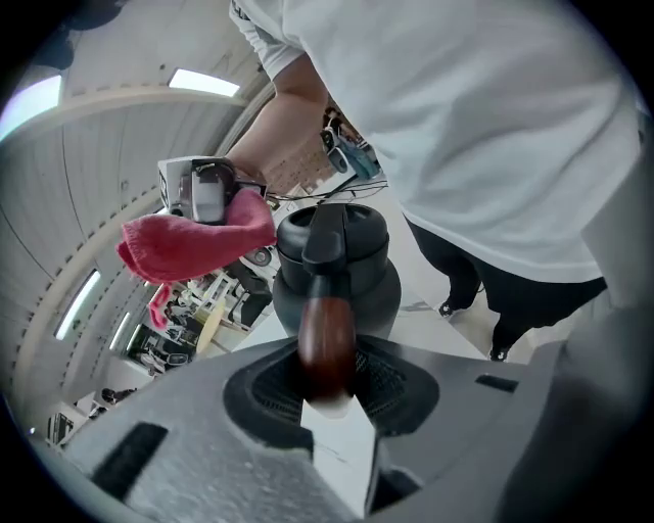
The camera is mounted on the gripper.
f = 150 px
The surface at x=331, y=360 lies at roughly six centimetres from the camera.
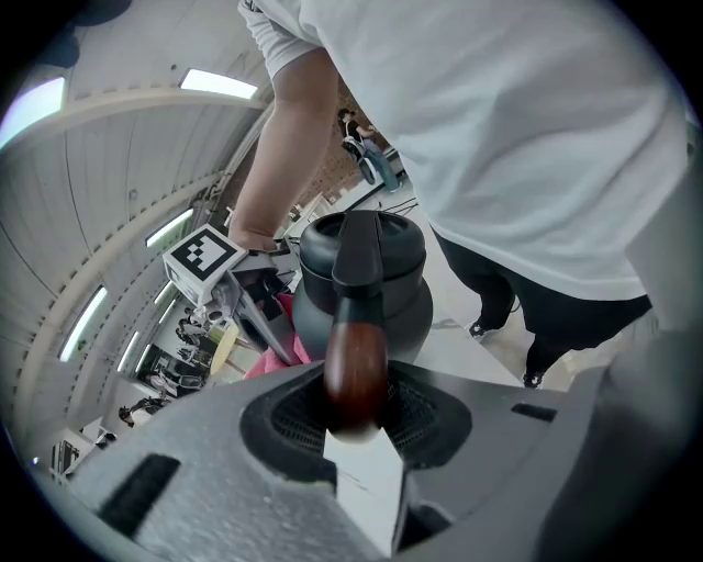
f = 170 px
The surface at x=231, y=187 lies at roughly three hundred twenty-three centimetres from the camera.
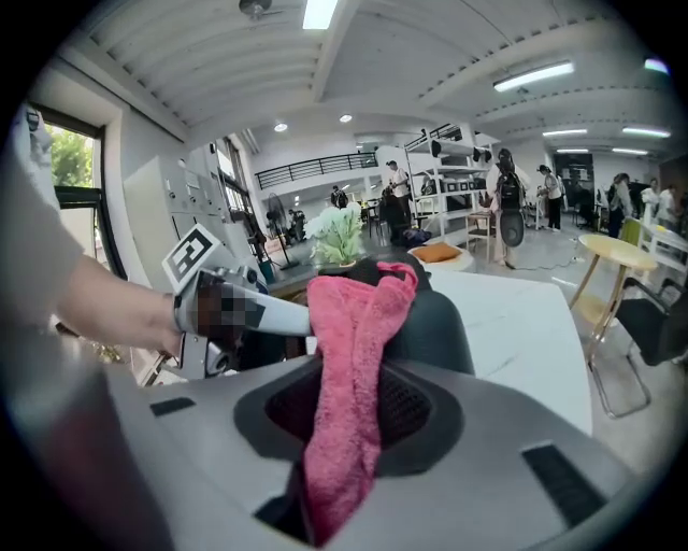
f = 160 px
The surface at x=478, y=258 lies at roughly two hundred seven centimetres from the camera.
